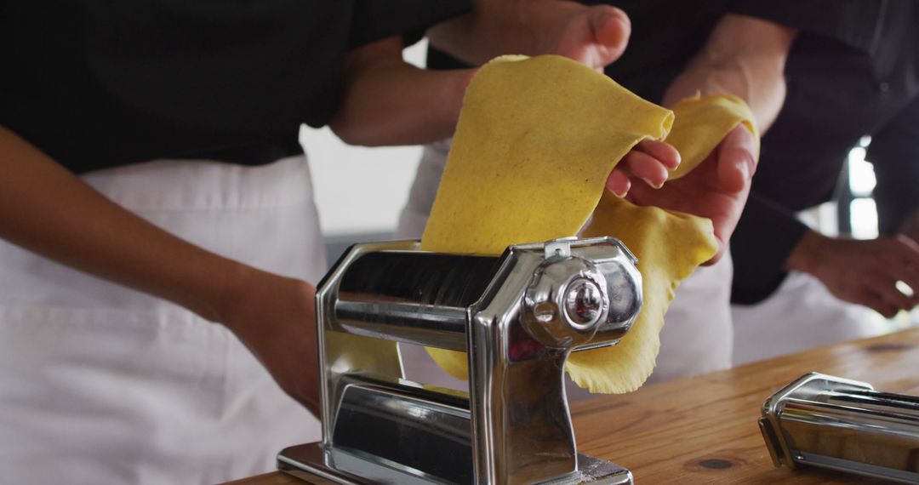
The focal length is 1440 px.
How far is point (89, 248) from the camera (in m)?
1.252
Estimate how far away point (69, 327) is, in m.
1.383
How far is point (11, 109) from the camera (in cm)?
134.0
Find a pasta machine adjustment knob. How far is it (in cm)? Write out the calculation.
Location: (565, 302)
Edges: (545, 345), (585, 259)
Span in pixels = sqrt((585 - 545)^2 + (345 - 259)^2) = 95 px
True span ≈ 6.1 cm
Depth = focal length * true span / span in pixels = 1440 * 6.1 / 95 = 92.5 cm
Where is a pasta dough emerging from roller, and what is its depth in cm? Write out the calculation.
Location: (562, 185)
Edges: (490, 65), (658, 348)
Span in pixels = sqrt((658 - 490)^2 + (348 - 65)^2) = 329 px
True span ≈ 23.4 cm
Depth = focal length * true span / span in pixels = 1440 * 23.4 / 329 = 102.4 cm
